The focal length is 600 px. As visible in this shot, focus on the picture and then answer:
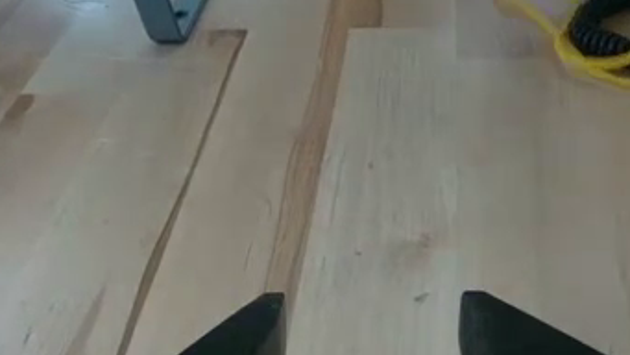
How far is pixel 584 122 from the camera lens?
20.2 centimetres

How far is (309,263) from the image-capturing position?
6.89 inches

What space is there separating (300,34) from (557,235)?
0.137 meters

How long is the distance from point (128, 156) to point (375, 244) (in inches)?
3.83

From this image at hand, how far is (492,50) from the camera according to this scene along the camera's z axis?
0.235 metres

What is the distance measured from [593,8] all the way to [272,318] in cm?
20.3

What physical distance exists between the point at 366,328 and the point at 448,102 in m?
0.095

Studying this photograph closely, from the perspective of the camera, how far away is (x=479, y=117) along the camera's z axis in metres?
0.210

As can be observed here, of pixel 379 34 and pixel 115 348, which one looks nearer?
pixel 115 348

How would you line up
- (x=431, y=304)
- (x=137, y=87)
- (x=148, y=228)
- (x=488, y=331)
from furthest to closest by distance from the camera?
1. (x=137, y=87)
2. (x=148, y=228)
3. (x=431, y=304)
4. (x=488, y=331)

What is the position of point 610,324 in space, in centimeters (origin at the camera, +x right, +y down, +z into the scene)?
(7.7, 3.8, 15.2)

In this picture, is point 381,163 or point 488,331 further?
point 381,163

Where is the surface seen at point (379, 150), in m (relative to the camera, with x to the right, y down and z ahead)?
(0.022, -0.009, 0.204)

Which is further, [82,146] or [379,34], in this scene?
[379,34]

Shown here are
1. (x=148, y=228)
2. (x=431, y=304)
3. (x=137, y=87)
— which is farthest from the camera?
(x=137, y=87)

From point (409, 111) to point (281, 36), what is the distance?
0.072m

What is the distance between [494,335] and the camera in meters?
0.087

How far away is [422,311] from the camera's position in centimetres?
16.0

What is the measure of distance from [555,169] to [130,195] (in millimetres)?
139

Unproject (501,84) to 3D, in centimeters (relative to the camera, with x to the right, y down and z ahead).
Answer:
(6.8, -3.4, 22.0)

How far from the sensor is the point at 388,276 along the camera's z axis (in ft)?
0.555

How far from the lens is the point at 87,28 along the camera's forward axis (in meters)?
0.278

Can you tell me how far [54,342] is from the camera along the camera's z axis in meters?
0.165
